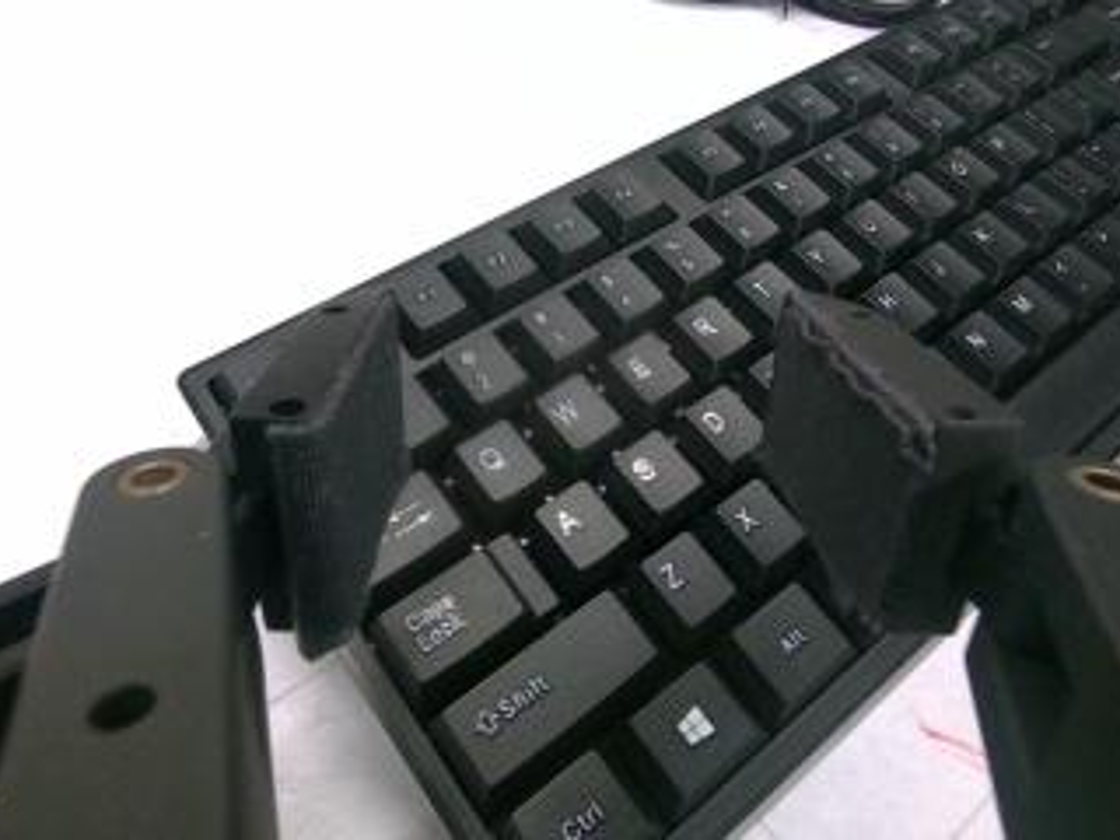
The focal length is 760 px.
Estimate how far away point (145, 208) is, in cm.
19.7
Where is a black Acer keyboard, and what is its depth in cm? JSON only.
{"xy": [995, 176], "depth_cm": 19.8}
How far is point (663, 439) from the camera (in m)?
0.150
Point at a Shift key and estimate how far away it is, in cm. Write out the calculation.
Position in the image: (523, 722)
Edge pixels: (456, 774), (642, 632)
Span in the image = sqrt((642 - 456)**2 + (774 - 632)**2) = 234 px
Physical span ~ 3.8 cm
Distance from the camera = focal length * physical span / span in the image = 760 * 3.8 / 234 = 12.3 cm
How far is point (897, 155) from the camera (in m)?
0.198
